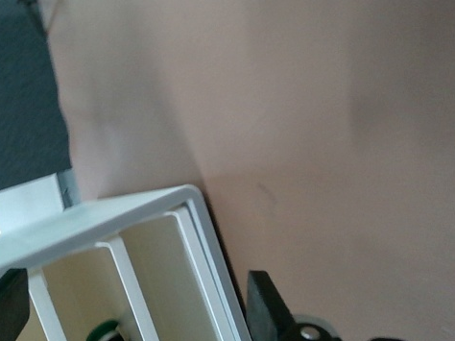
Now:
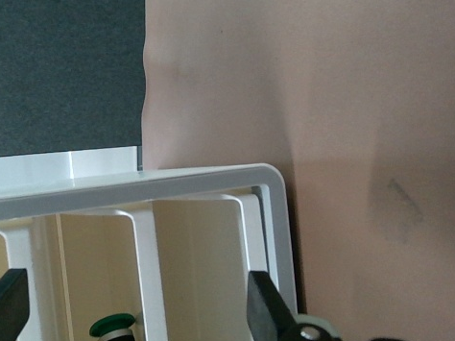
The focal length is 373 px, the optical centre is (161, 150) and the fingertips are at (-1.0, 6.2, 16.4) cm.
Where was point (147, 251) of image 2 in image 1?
[125, 268]
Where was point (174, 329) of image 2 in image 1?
[156, 321]
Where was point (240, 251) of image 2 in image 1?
[185, 250]
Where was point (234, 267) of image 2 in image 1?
[183, 264]
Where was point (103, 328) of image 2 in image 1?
[95, 336]
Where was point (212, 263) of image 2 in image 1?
[168, 264]
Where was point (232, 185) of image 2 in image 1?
[170, 205]
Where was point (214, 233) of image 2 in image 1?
[164, 242]
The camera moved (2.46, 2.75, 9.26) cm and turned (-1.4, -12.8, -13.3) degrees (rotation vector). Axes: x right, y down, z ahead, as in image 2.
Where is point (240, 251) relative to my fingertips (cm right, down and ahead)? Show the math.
Same point in image 1: (185, 250)
Lens distortion: small
Corrected for the turn = (185, 250) rotated by (1.4, 12.8, 13.3) degrees = (246, 256)
Disparity in x = 246 - 240 = 6 px, too small to triangulate
Depth: about 23.8 cm
Right of the camera = (x - centre x) * depth / focal length = (240 - 161) * 23.8 / 373 = 5.0 cm
Down from the camera = (y - centre y) * depth / focal length = (251 - 150) * 23.8 / 373 = 6.4 cm
Offset = (right, down, depth) - fingertips = (5.0, 6.4, 23.8) - (-1.0, 6.2, 16.4) = (6.0, 0.2, 7.4) cm
Would closing now pinch that exact spot? no
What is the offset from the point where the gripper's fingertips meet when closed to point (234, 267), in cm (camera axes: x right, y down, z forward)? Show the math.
Same point in image 1: (183, 264)
Lens distortion: small
Corrected for the turn = (183, 264) rotated by (1.4, 12.8, 13.3) degrees = (241, 269)
Disparity in x = 241 - 234 = 7 px, too small to triangulate
Depth: about 24.0 cm
Right of the camera = (x - centre x) * depth / focal length = (234 - 161) * 24.0 / 373 = 4.7 cm
Down from the camera = (y - centre y) * depth / focal length = (267 - 150) * 24.0 / 373 = 7.5 cm
Offset = (right, down, depth) - fingertips = (4.7, 7.5, 24.0) - (-1.0, 6.2, 16.4) = (5.7, 1.3, 7.6) cm
Would closing now pinch that exact spot? no
